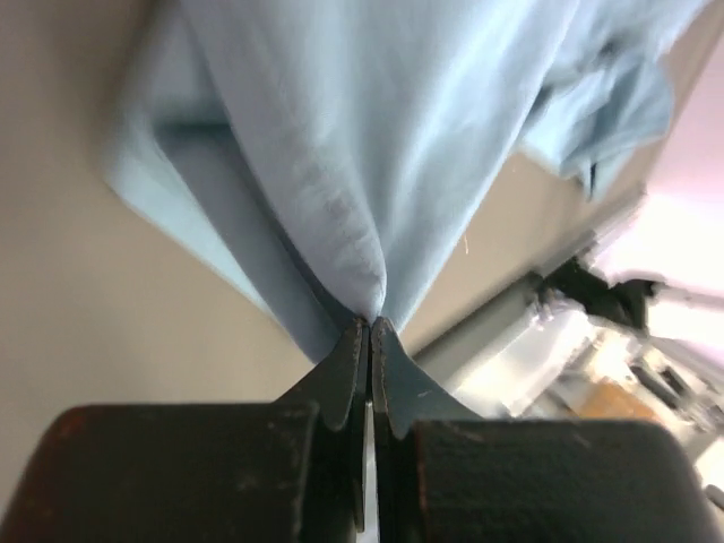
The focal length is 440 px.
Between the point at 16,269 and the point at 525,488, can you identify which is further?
the point at 16,269

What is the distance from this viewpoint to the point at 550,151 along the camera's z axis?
0.451 m

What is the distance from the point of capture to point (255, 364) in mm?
321

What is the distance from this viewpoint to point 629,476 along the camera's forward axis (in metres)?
0.030

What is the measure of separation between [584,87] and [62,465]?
0.475 m

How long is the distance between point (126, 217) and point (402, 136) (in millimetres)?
130

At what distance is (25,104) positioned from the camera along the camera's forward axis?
14.6 cm

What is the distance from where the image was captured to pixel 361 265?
15.7 cm

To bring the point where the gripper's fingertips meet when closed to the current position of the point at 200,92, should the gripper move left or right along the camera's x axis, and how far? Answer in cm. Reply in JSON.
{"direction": "left", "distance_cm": 6.7}

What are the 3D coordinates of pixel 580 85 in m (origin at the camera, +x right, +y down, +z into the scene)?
(0.195, -0.171, 0.401)

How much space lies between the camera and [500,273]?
23.20 inches

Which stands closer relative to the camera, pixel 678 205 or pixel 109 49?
pixel 109 49

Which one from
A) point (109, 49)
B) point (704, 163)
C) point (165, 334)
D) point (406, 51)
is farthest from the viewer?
point (704, 163)

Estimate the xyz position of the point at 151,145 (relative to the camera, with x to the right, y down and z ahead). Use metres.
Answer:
(-0.087, -0.051, 0.176)

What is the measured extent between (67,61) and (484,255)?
0.440m

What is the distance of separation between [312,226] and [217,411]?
0.133 m

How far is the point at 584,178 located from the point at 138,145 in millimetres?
571

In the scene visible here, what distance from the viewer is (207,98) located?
176 millimetres

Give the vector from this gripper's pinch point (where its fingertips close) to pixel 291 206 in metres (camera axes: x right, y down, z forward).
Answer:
(-0.030, -0.044, 0.018)

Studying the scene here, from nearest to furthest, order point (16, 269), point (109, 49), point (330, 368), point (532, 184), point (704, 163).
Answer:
point (330, 368)
point (109, 49)
point (16, 269)
point (532, 184)
point (704, 163)

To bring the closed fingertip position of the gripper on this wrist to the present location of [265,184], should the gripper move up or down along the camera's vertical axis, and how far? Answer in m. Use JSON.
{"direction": "up", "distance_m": 0.053}

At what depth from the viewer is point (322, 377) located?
0.092 metres

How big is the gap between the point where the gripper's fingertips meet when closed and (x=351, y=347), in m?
0.037

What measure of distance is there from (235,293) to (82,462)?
0.241 metres

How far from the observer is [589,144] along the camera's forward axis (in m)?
0.472

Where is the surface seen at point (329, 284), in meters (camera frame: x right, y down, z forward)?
(-0.014, 0.004, 0.158)

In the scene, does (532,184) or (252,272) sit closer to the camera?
(252,272)
